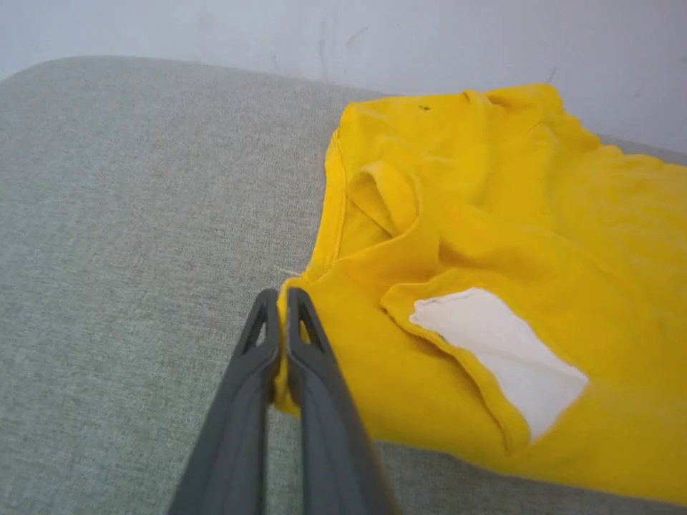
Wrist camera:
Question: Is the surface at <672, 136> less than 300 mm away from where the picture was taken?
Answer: no

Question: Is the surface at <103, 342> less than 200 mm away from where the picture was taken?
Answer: yes

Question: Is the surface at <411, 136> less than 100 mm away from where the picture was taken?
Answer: no

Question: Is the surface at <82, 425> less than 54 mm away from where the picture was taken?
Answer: no

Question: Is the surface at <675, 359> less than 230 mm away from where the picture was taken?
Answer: yes

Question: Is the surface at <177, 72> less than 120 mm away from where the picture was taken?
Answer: no

